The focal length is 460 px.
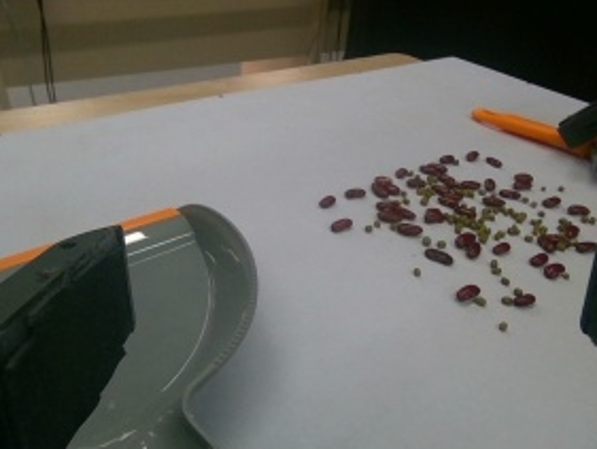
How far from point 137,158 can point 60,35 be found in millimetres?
1272

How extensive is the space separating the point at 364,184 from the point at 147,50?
139.5 centimetres

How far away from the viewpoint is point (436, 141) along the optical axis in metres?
0.42

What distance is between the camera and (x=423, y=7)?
1.25 m

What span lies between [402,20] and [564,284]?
1.24 meters

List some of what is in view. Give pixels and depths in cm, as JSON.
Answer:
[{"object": "dustpan", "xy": [200, 298], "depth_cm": 23.2}]

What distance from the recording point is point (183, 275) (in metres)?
0.24

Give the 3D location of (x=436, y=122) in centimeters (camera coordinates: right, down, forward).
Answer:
(14.0, -10.3, 46.5)

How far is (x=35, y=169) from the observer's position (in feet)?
1.07

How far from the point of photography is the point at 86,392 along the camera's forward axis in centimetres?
7.3

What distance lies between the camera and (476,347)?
22.2cm

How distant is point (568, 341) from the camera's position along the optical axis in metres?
0.23

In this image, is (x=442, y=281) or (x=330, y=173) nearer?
(x=442, y=281)

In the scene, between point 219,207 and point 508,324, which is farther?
point 219,207

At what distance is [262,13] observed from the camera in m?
1.67

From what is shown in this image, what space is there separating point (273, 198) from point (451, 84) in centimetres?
37.0

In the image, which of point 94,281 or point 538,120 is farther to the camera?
point 538,120

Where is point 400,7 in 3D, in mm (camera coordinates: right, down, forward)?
(294, -623, 1328)
